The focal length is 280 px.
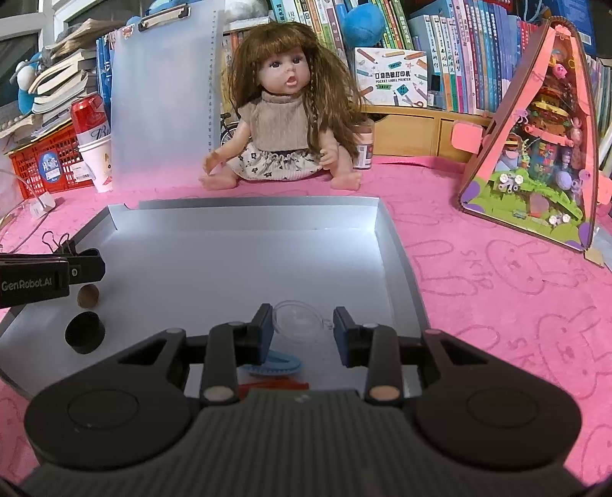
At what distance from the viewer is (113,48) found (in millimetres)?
345

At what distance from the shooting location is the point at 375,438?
0.042 m

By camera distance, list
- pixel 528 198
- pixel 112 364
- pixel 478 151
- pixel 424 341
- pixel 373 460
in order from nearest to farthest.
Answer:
1. pixel 373 460
2. pixel 112 364
3. pixel 424 341
4. pixel 528 198
5. pixel 478 151

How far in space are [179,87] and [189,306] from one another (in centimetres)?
35.5

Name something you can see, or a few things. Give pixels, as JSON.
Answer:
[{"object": "clear dome", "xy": [297, 320]}]

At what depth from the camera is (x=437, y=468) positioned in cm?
3.3

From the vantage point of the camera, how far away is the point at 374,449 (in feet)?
0.129

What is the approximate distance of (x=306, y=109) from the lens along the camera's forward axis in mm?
348

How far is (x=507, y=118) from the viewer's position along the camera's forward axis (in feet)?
0.699

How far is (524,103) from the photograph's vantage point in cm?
19.2

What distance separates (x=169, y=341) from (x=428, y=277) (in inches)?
7.73

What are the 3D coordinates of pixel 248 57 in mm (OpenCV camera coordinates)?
(-67, -233, 297)

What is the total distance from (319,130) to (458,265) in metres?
0.241

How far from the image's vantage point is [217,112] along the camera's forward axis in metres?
0.372

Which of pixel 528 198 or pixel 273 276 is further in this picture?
pixel 528 198

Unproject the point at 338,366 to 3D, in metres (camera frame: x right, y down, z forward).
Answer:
(0.021, 0.071, 0.153)

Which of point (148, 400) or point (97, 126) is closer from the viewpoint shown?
point (148, 400)

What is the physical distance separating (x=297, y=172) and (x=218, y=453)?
359 millimetres
